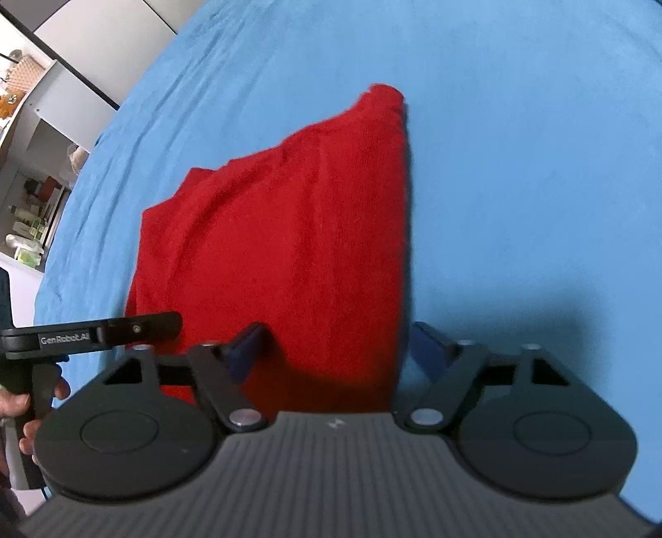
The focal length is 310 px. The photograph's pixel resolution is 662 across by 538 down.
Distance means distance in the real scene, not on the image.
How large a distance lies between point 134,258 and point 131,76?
1.031 m

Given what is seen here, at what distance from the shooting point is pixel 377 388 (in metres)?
0.124

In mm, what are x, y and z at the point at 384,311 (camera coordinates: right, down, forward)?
(23, 22, 142)

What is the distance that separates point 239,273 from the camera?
17.5cm

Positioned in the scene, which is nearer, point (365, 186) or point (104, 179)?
point (365, 186)

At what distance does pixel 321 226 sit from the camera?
0.534 ft

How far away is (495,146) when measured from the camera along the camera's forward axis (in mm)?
151

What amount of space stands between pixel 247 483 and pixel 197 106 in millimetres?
415

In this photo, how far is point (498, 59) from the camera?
174 mm

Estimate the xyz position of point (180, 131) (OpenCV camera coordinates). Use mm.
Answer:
(-193, -167, 323)

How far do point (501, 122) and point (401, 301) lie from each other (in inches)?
4.97

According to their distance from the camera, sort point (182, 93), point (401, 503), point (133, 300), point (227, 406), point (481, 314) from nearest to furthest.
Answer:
1. point (401, 503)
2. point (227, 406)
3. point (481, 314)
4. point (133, 300)
5. point (182, 93)

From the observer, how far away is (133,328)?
17.4 centimetres

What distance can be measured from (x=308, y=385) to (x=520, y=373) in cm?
9.1

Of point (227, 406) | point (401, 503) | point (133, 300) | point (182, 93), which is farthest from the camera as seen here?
point (182, 93)

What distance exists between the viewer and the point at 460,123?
166 mm

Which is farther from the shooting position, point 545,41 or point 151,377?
point 545,41

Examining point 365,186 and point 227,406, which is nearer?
point 227,406

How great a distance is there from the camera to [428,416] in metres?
0.059

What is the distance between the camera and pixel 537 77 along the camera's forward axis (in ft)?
0.506

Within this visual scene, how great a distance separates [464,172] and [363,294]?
0.087 metres

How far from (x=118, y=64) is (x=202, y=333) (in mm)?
1177

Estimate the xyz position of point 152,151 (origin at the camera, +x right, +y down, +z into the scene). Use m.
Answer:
(-0.245, -0.152, 0.340)
